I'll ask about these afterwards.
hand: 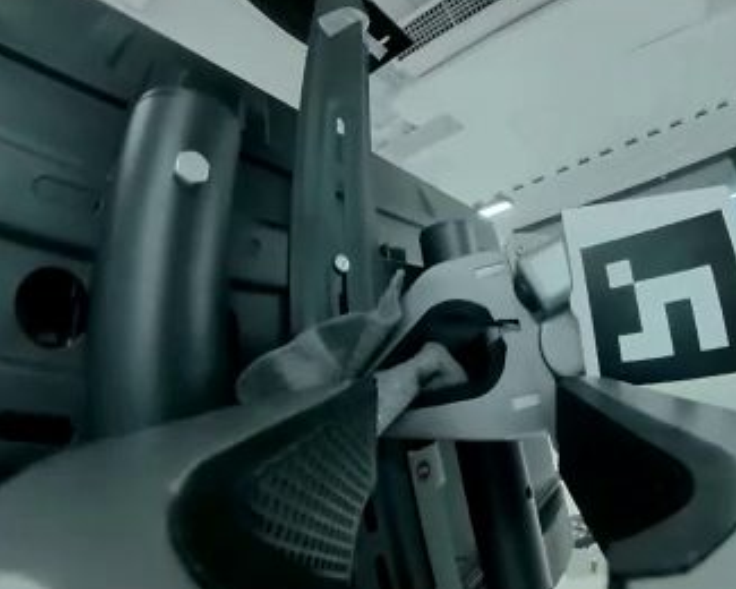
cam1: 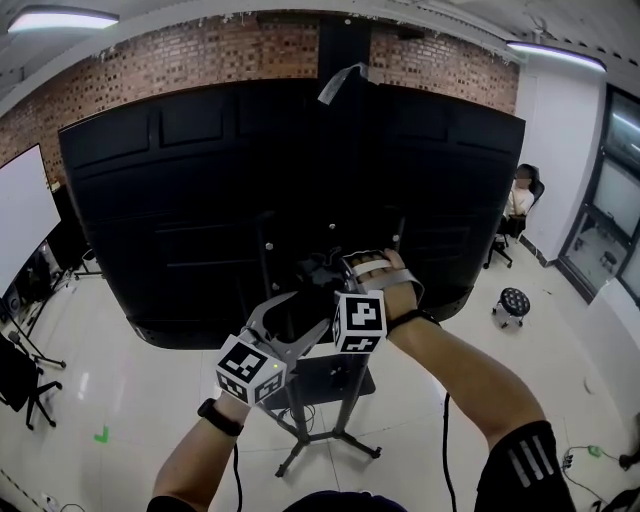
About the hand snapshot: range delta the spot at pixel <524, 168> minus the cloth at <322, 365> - 105.8 inches.
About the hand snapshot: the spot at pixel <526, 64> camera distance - 48.8 inches.
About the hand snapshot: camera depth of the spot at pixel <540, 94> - 56.7 inches.
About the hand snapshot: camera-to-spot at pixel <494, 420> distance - 6.0 inches.
